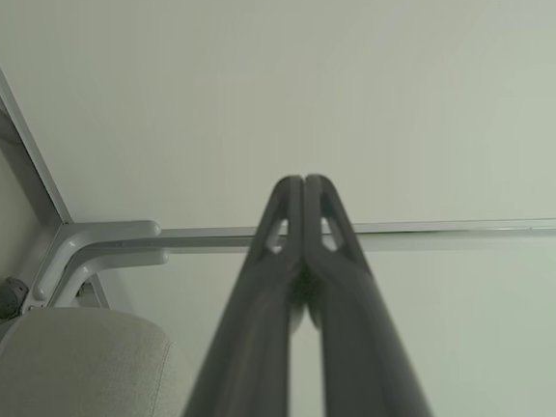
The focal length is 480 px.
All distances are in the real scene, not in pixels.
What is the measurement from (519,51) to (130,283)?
83.6 cm

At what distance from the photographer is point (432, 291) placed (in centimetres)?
97.8

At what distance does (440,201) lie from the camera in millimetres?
823

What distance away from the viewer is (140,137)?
2.517 feet

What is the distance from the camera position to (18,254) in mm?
863

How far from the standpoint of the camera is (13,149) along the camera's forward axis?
2.784 feet

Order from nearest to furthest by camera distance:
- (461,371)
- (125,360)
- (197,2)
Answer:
(197,2)
(125,360)
(461,371)

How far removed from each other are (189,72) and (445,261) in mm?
596

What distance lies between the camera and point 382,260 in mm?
922

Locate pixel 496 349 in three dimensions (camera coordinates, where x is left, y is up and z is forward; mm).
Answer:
(-515, -332, 1104)

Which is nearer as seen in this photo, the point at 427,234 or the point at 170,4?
the point at 170,4

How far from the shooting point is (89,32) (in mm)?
653

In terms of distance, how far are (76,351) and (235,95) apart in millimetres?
422

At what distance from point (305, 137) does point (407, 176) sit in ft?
0.63

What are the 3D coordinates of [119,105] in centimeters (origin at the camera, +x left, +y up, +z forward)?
(24.0, 15.9, 72.9)

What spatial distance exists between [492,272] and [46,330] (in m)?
0.79

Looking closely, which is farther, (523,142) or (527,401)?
(527,401)

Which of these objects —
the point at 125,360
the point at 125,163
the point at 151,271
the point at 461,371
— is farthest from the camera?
the point at 461,371

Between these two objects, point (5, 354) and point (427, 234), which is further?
point (427, 234)

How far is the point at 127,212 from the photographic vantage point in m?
0.88

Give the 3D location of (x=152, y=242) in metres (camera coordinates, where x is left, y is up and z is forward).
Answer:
(0.232, -0.062, 0.926)

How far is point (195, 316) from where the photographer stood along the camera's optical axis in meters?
1.07

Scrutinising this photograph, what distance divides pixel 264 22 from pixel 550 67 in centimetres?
42.3
